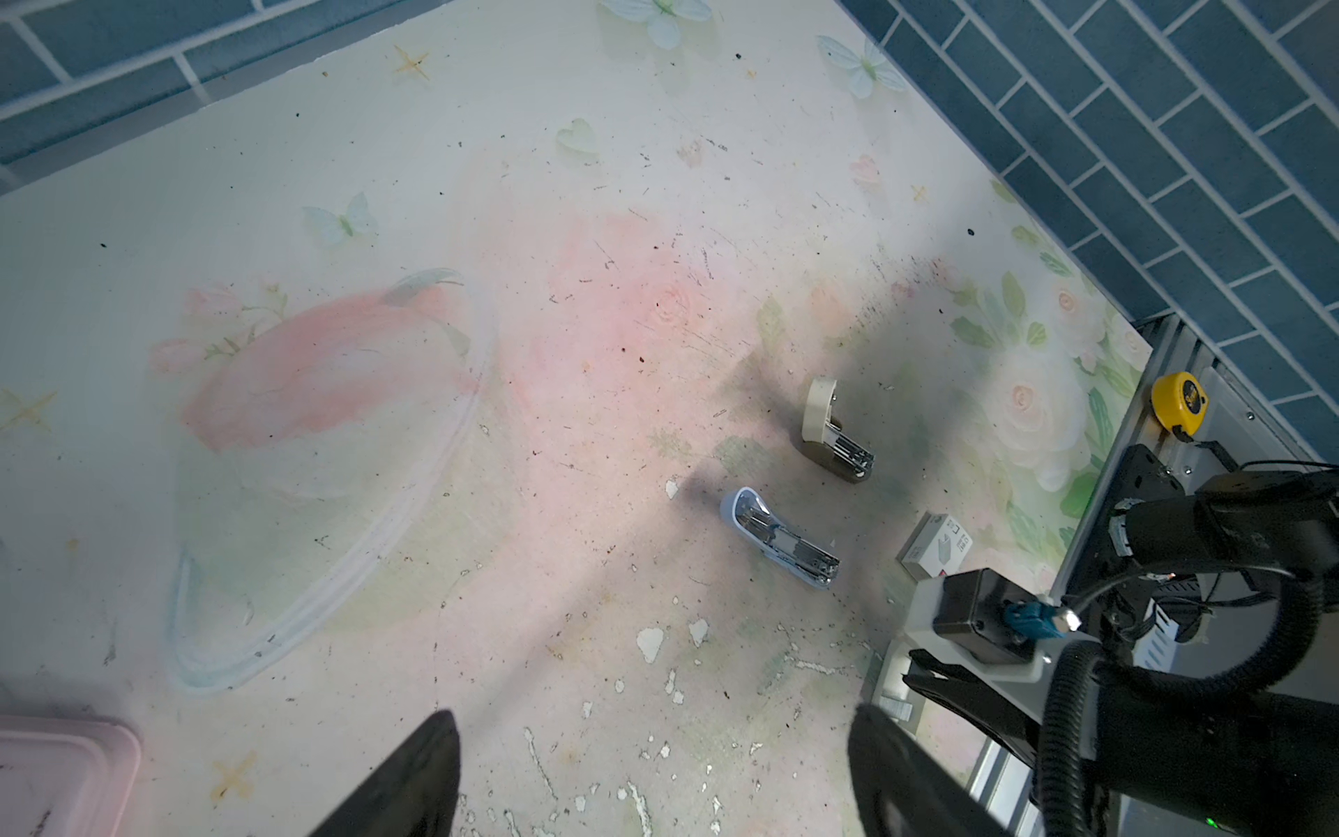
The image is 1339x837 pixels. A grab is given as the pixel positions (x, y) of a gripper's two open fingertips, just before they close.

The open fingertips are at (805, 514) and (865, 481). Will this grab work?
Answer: No

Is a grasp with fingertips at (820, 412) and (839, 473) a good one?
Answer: No

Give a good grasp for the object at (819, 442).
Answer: [[822, 469], [838, 416]]

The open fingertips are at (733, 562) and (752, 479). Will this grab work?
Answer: Yes

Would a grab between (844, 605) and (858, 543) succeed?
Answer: No

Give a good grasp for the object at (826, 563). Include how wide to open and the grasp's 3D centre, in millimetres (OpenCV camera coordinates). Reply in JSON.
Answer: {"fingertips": [[739, 555], [766, 492]], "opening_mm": 51, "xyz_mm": [74, 47, 346]}

